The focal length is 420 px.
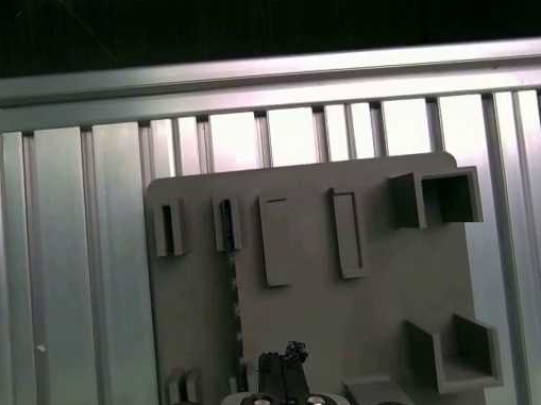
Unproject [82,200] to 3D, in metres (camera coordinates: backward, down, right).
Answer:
(-0.275, -0.001, -0.126)

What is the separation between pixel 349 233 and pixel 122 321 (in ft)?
0.520

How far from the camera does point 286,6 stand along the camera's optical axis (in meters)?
1.103

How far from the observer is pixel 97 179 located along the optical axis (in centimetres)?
27.6

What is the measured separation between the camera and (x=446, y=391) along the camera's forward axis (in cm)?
24.2

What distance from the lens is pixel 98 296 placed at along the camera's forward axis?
273 millimetres

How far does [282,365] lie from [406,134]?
196 millimetres

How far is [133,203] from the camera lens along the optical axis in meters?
0.277

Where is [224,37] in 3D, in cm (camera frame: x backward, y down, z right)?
(-108.9, -43.4, -12.1)

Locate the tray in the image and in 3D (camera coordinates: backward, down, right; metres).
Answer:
(360, 315), at (-0.279, 0.073, 0.059)

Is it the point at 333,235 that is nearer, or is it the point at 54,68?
the point at 333,235

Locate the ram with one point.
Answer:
[232,294]

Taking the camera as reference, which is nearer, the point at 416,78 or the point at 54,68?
the point at 416,78

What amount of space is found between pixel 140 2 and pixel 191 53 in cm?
19.8

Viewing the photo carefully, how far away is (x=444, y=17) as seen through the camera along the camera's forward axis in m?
1.125

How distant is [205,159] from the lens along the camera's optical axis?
0.929 ft

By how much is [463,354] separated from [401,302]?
0.160 feet

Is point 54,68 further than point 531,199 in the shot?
Yes

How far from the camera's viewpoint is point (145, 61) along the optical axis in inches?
42.46
